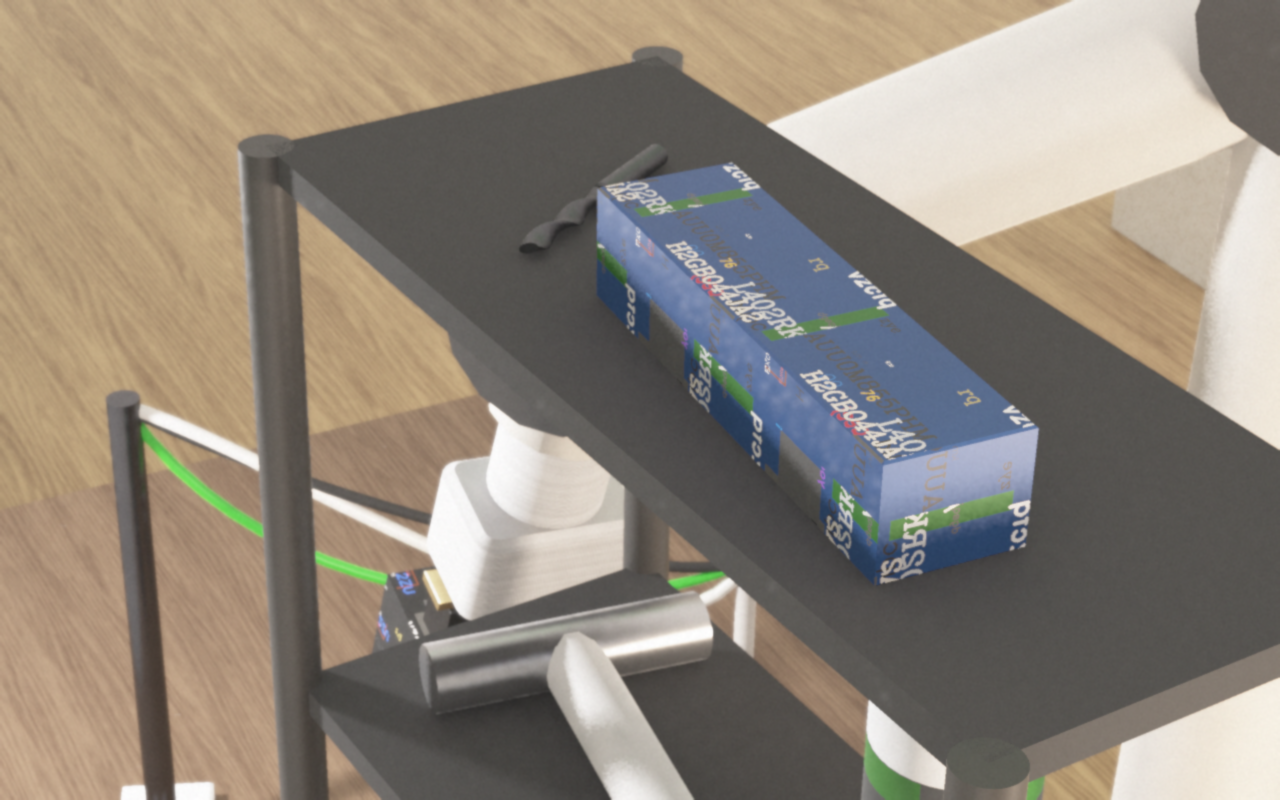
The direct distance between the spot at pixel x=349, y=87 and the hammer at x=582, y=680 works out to 376.1 centimetres.
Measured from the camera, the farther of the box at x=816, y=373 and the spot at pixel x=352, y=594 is the spot at pixel x=352, y=594.
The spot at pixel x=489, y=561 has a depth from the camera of 116.6 centimetres.
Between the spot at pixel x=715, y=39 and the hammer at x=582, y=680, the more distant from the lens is the spot at pixel x=715, y=39.
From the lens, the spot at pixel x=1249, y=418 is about 98.8 centimetres away.
